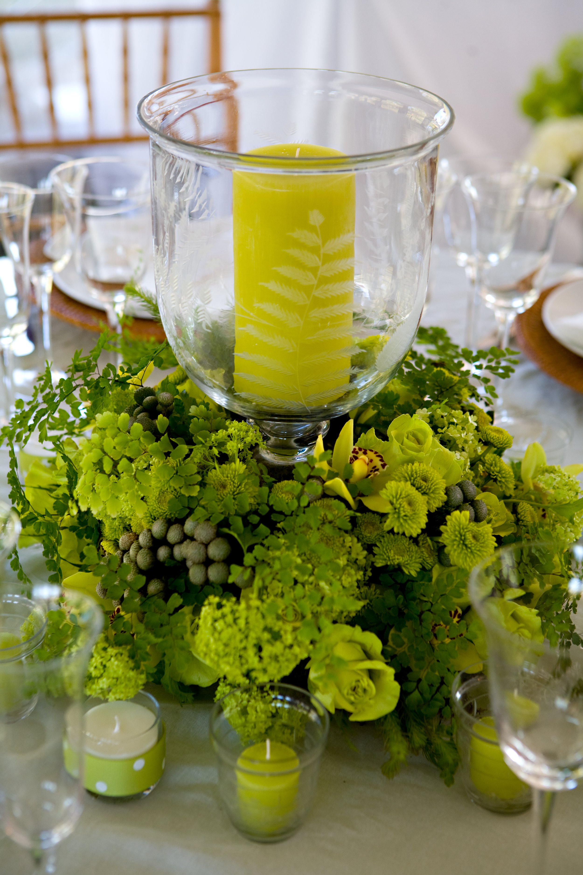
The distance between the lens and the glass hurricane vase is 737 mm.
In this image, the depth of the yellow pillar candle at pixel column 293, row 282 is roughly 746 mm.
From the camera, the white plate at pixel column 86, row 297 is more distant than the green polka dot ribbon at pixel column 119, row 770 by 534 mm.
